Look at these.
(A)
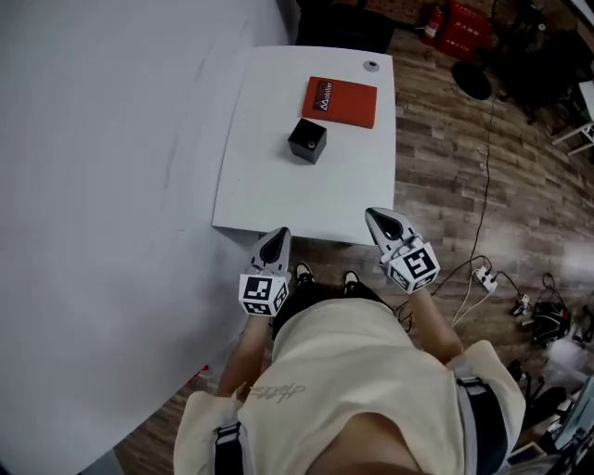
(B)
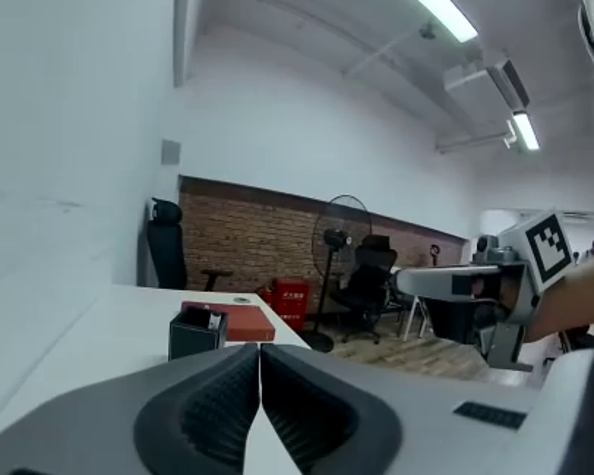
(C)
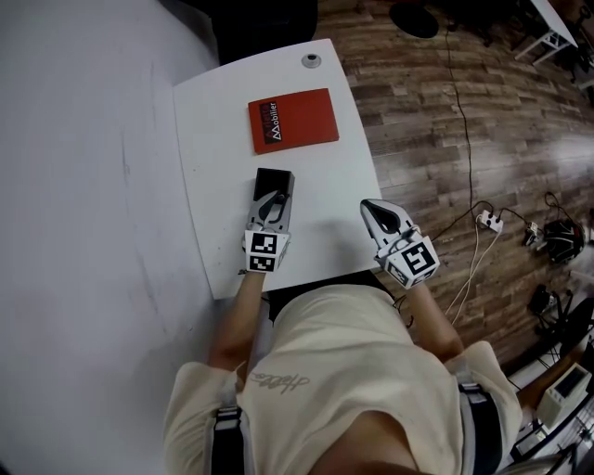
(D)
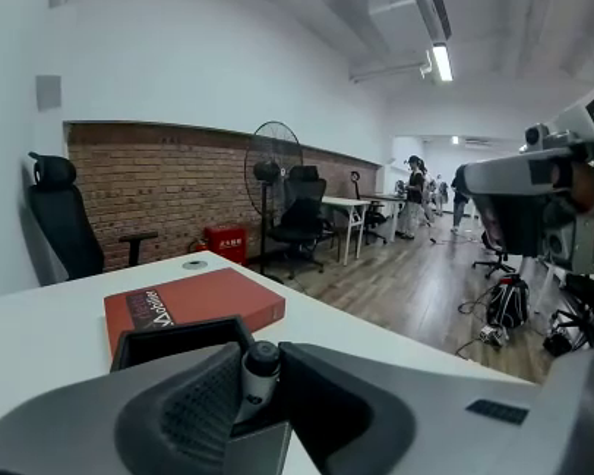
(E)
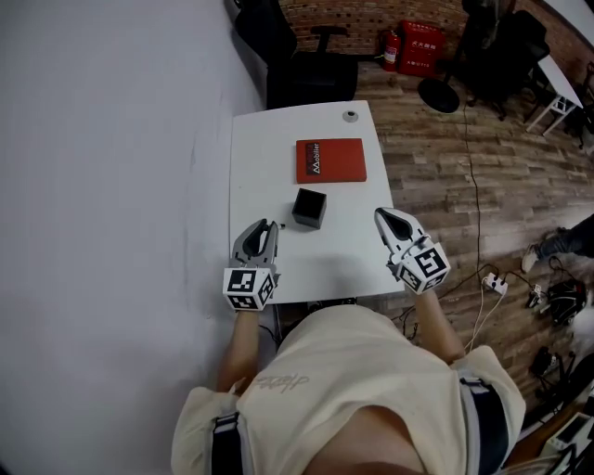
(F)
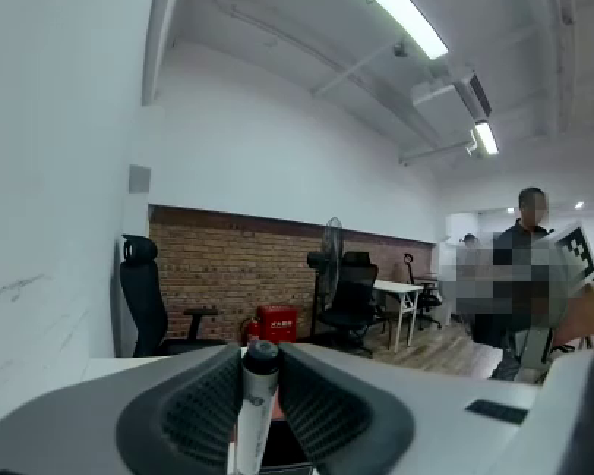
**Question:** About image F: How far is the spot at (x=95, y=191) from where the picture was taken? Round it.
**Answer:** 0.5 meters

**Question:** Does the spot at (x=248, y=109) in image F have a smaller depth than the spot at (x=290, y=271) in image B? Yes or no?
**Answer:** Yes

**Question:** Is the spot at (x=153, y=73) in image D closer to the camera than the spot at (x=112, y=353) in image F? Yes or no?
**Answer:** No

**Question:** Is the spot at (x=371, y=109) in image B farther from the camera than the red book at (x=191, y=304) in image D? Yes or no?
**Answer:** Yes

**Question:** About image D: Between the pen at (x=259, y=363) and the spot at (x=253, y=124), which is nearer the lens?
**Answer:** The pen at (x=259, y=363)

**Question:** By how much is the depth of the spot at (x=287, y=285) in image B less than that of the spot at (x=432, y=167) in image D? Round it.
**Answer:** 3.6 meters

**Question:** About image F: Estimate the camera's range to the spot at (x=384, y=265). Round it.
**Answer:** 3.6 meters

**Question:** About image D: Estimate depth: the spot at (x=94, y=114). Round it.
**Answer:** 0.9 meters

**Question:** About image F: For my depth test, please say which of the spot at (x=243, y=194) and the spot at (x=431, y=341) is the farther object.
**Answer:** The spot at (x=431, y=341)

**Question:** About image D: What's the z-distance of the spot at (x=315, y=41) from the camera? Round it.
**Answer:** 2.5 meters

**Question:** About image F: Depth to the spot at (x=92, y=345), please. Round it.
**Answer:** 0.5 meters

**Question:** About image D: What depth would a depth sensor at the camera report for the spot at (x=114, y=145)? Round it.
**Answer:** 1.2 meters

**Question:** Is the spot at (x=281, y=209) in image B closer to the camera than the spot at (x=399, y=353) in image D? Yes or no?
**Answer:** No

